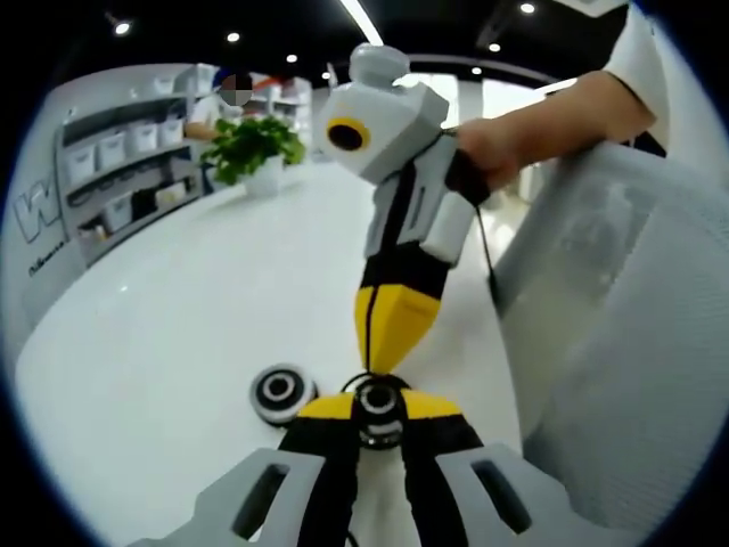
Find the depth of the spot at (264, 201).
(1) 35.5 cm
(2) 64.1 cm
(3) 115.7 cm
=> (2) 64.1 cm
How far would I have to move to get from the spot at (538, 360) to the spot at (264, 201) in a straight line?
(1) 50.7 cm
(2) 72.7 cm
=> (2) 72.7 cm
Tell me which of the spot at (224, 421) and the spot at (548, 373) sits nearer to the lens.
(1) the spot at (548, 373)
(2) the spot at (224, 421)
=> (2) the spot at (224, 421)
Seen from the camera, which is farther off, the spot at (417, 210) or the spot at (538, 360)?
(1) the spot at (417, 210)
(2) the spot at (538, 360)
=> (2) the spot at (538, 360)
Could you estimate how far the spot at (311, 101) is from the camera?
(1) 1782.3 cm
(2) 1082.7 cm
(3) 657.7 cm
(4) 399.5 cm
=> (4) 399.5 cm
